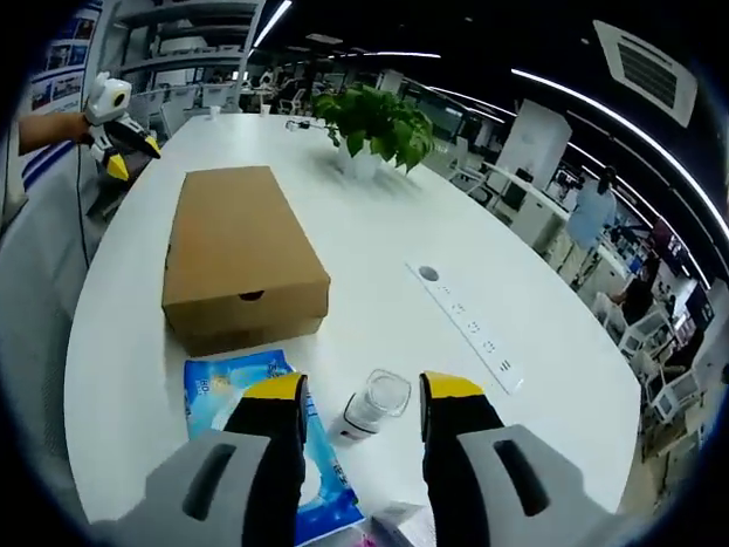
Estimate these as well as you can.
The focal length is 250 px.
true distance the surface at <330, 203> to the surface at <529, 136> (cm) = 560.3
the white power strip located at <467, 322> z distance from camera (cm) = 36.9
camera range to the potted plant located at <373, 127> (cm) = 56.7
